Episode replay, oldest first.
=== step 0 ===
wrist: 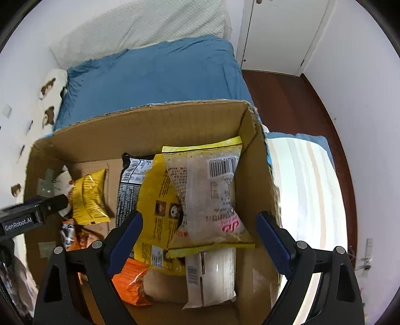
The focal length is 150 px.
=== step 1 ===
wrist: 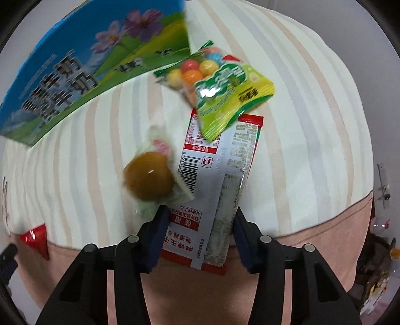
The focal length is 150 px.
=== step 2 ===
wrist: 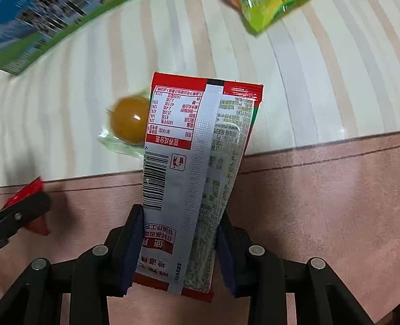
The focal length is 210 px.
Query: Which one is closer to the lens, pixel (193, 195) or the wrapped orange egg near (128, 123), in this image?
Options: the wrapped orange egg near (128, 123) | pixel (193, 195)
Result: pixel (193, 195)
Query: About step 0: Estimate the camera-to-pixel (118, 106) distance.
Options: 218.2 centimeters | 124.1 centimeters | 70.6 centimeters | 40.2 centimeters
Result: 70.6 centimeters
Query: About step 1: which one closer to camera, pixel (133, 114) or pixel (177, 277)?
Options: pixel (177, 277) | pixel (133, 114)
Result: pixel (177, 277)
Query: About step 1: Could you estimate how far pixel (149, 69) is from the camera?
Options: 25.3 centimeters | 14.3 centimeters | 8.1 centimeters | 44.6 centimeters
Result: 14.3 centimeters
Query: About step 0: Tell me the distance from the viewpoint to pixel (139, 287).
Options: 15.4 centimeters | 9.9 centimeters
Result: 15.4 centimeters
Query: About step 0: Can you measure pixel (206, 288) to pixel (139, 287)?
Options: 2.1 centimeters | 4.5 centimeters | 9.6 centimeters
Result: 9.6 centimeters
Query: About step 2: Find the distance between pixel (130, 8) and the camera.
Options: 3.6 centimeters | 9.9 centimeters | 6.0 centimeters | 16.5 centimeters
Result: 16.5 centimeters
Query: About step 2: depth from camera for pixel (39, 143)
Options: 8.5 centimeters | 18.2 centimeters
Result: 18.2 centimeters
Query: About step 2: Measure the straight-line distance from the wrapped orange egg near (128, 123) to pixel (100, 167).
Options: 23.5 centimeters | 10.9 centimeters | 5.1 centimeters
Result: 5.1 centimeters
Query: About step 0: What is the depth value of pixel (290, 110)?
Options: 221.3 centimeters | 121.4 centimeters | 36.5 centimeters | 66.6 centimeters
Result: 121.4 centimeters
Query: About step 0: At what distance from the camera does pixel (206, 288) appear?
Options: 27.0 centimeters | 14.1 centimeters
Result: 14.1 centimeters
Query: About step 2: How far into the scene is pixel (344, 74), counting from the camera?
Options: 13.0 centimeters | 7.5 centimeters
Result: 13.0 centimeters
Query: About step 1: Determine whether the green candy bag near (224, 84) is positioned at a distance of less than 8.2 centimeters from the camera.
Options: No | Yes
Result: No
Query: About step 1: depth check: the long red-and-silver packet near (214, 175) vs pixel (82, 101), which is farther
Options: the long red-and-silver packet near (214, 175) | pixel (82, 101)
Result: pixel (82, 101)
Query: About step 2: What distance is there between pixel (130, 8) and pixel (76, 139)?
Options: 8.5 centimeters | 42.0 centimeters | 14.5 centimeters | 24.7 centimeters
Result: 14.5 centimeters
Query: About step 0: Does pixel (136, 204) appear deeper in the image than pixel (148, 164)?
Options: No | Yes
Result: No
